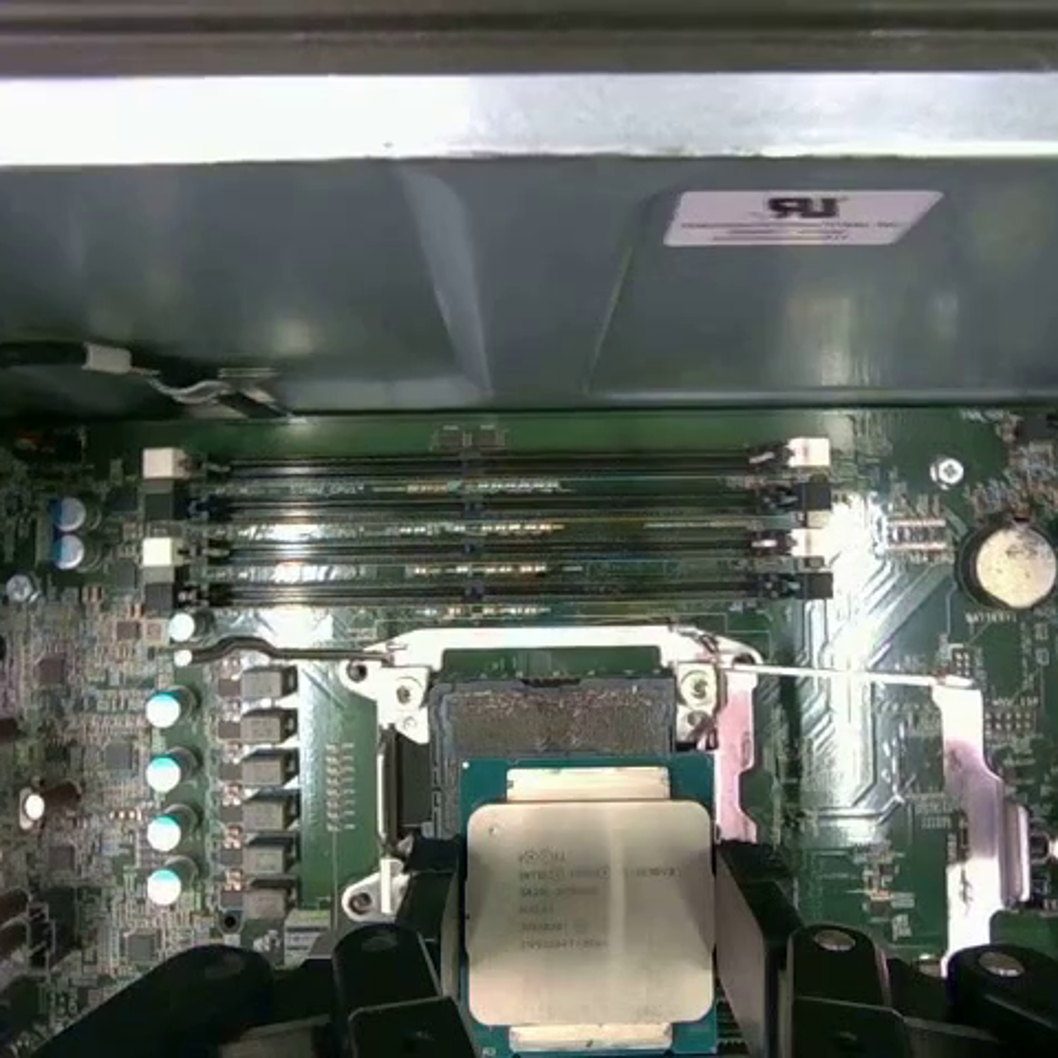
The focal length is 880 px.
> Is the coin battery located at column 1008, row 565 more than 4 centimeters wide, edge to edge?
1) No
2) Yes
1
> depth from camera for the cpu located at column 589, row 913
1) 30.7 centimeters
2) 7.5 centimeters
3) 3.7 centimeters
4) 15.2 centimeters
4
